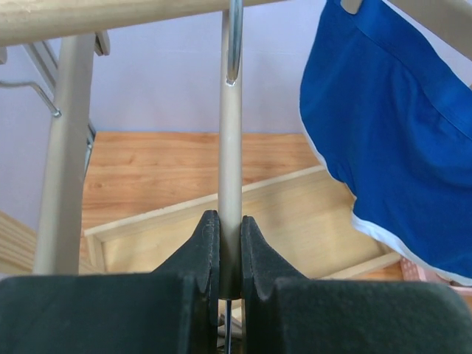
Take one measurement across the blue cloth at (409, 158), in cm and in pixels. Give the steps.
Real span ≈ 19.4 cm
Opposite edges: (358, 218), (470, 90)
Span in pixels = √((470 - 358)² + (218 - 90)²) = 170 px
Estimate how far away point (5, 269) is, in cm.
26.5
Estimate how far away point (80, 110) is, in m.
0.18
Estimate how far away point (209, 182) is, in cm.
71.6
